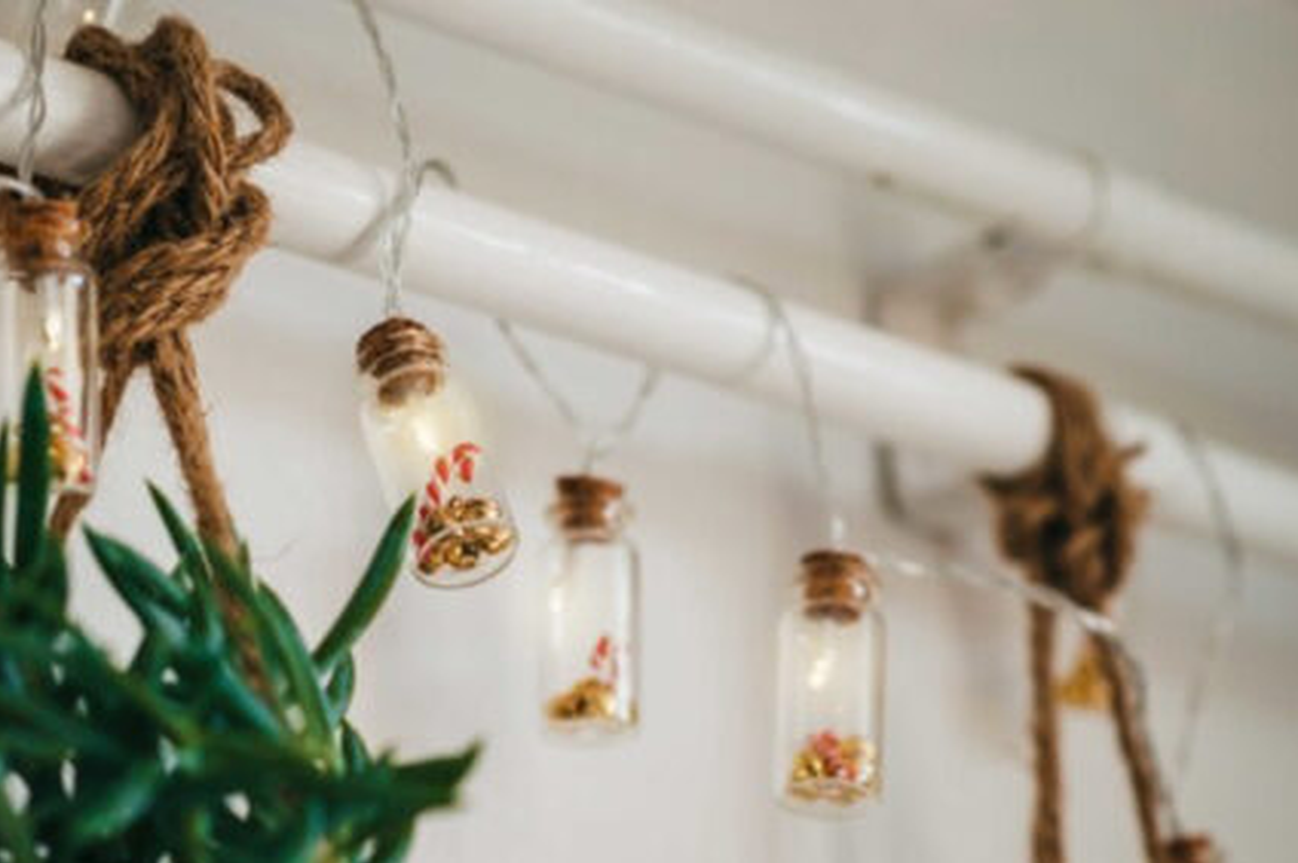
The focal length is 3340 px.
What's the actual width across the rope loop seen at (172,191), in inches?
1.5 in
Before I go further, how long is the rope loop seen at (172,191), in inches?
2.8 in
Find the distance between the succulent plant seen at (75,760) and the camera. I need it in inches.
20.5 in
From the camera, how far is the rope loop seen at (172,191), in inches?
23.1 in
